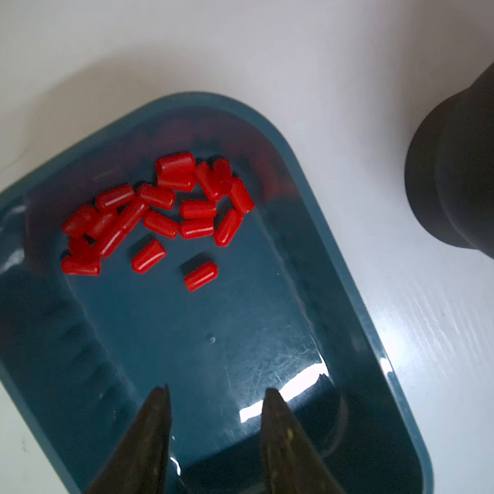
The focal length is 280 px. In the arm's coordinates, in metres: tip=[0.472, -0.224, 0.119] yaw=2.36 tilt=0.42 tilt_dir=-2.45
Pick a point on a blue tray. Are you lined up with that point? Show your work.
Blue tray: pixel (83, 340)
Going straight down, the gripper lands at: (210, 316)
Error right in the picture ≈ -0.085 m
Error up in the picture ≈ -0.011 m
Picture right, in the arm's axes = (cos(yaw), sin(yaw)) = (cos(2.36), sin(2.36)) = (-0.710, 0.704)
Picture up, in the arm's axes = (-sin(yaw), cos(yaw)) = (-0.704, -0.710)
Move = error right * picture right + error up * picture up = -0.085 * (-0.710, 0.704) + (-0.011) * (-0.704, -0.710) = (0.068, -0.052) m
Goal = tip + move = (0.472, -0.224) + (0.068, -0.052) = (0.540, -0.276) m
Distance to move = sqrt(0.068^2 + (-0.052)^2) = 0.086 m
Lined up (within 0.02 m)? 0.086 >= 0.02, so no
